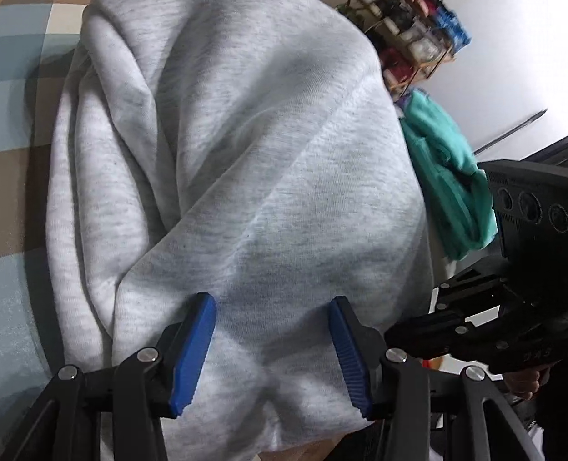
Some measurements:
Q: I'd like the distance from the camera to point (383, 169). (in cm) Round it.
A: Its depth is about 11cm.
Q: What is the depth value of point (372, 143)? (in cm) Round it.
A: About 11cm from the camera.
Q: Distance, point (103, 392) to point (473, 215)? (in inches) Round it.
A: It comes to 21in.
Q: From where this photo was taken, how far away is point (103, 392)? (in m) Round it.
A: Roughly 0.06m.
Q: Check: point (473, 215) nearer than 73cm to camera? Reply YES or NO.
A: YES
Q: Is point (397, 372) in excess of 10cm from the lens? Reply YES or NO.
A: NO
